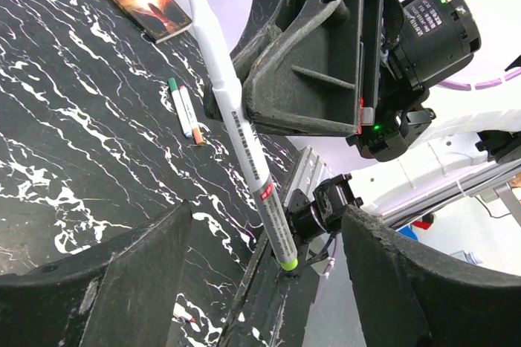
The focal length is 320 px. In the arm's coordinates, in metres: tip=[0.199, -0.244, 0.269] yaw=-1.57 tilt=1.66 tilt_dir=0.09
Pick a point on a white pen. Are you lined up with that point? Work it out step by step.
White pen: at (209, 36)
Going straight down, the gripper lands at: (60, 345)
Error right in the image: about -0.067 m, ignoring height (the point only appears right of the landing spot because of the viewpoint)
Error up in the image: about 0.001 m
Image right, in the arm's axes = (cos(yaw), sin(yaw)) = (cos(-1.57), sin(-1.57)) = (0.001, -1.000)
Image up, in the arm's axes = (-sin(yaw), cos(yaw)) = (1.000, 0.001)
Move = error right * image right + error up * image up = -0.067 * (0.001, -1.000) + 0.001 * (1.000, 0.001) = (0.001, 0.067) m
New position = tip + move = (0.199, -0.244) + (0.001, 0.067) = (0.200, -0.177) m
Length of the move = sqrt(0.001^2 + 0.067^2) = 0.067 m
Lined up (within 0.02 m)? 0.067 >= 0.02, so no
